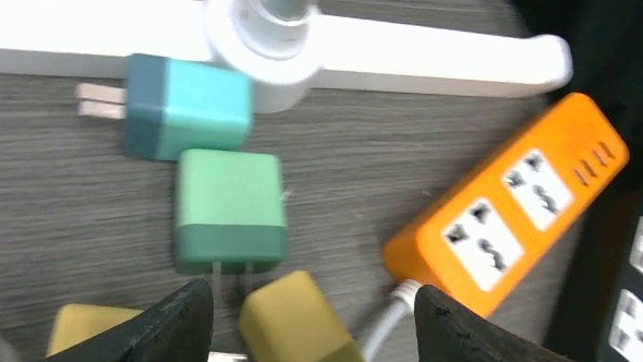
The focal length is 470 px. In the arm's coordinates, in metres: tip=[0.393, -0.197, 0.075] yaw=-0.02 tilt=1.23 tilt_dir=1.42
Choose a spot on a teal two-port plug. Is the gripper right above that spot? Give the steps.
Teal two-port plug: pixel (183, 100)
Spot straight below the gripper: (297, 302)
Error right in the picture ≈ -0.045 m
Error up in the picture ≈ 0.069 m
Picture right, in the arm's axes = (cos(yaw), sin(yaw)) = (cos(-0.02), sin(-0.02)) = (1.000, -0.020)
Picture up, in the arm's axes = (-sin(yaw), cos(yaw)) = (0.020, 1.000)
Move = error right × picture right + error up × picture up = -0.045 × (1.000, -0.020) + 0.069 × (0.020, 1.000) = (-0.044, 0.070) m
Target = tip + move = (0.393, -0.197) + (-0.044, 0.070) = (0.349, -0.127) m
Distance to move = √((-0.044)² + 0.070²) = 0.083 m
Lined up (within 0.02 m)? 0.083 ≥ 0.02, so no
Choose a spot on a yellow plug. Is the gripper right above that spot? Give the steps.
Yellow plug: pixel (299, 340)
Spot straight below the gripper: (297, 302)
Error right in the picture ≈ 0.000 m
Error up in the picture ≈ -0.013 m
Picture right, in the arm's axes = (cos(yaw), sin(yaw)) = (cos(-0.02), sin(-0.02)) = (1.000, -0.020)
Picture up, in the arm's axes = (-sin(yaw), cos(yaw)) = (0.020, 1.000)
Move = error right × picture right + error up × picture up = 0.000 × (1.000, -0.020) + (-0.013) × (0.020, 1.000) = (0.000, -0.013) m
Target = tip + move = (0.393, -0.197) + (0.000, -0.013) = (0.393, -0.210) m
Distance to move = √(0.000² + (-0.013)²) = 0.013 m
Lined up (within 0.02 m)? 0.013 < 0.02, so yes
